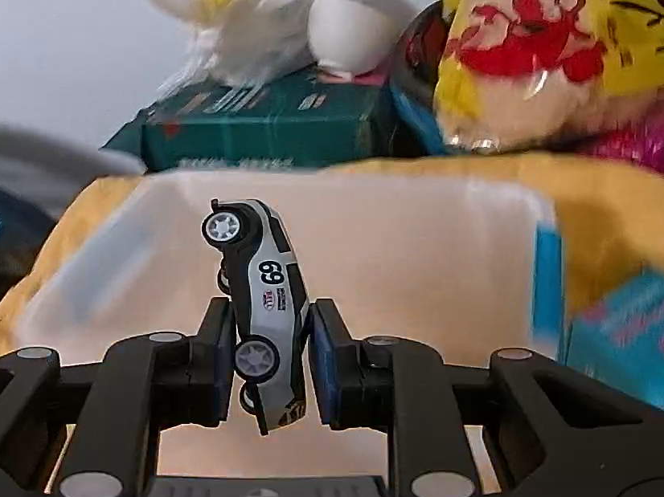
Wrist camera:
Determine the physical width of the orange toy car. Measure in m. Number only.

No orange toy car in this image.

